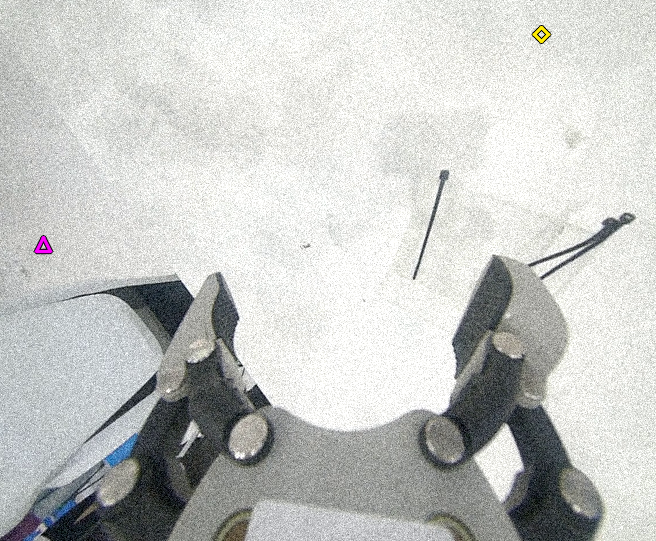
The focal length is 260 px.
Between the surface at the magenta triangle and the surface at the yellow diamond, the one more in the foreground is the surface at the yellow diamond.
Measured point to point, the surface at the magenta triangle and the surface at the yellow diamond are 306.5 cm apart.
